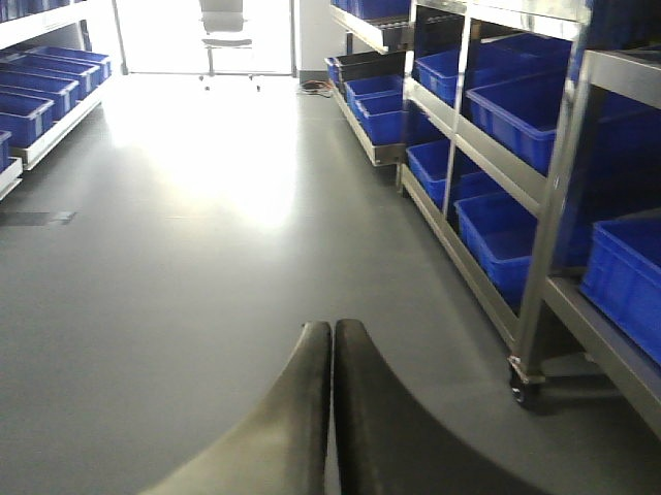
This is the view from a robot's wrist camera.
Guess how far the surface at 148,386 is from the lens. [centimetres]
140 cm
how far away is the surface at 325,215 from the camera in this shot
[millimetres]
2372 mm
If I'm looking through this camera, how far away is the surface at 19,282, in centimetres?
186 cm
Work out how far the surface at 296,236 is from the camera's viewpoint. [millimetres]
2187 mm
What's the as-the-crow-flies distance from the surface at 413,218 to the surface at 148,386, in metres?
1.37 m
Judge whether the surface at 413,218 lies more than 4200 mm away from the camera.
nope
